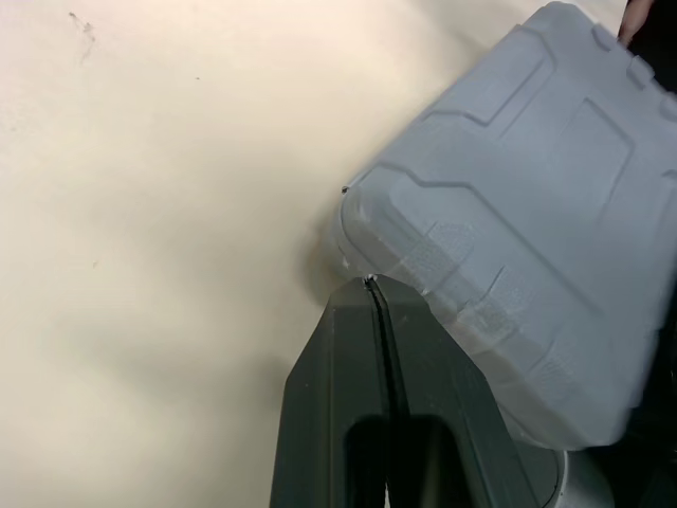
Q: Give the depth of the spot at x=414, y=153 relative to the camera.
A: 12.2 centimeters.
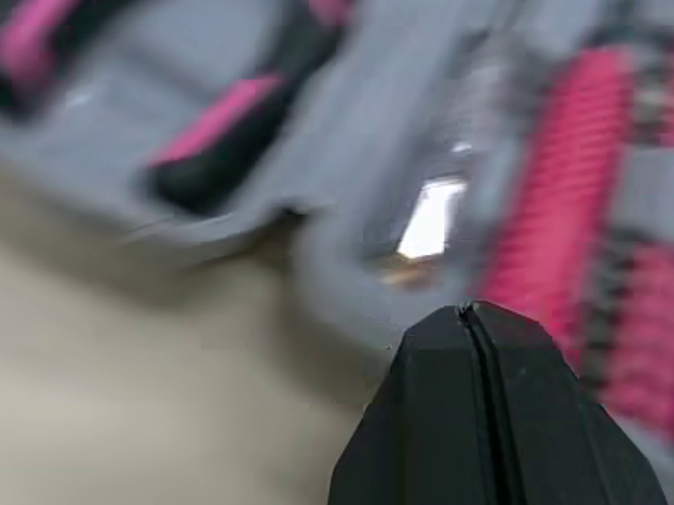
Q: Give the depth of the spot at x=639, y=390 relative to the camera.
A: 12.2 centimeters.
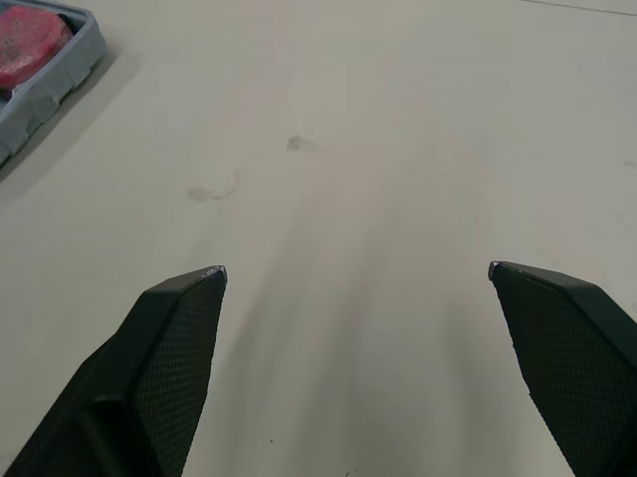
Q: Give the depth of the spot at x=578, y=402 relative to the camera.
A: 6.8 centimeters.
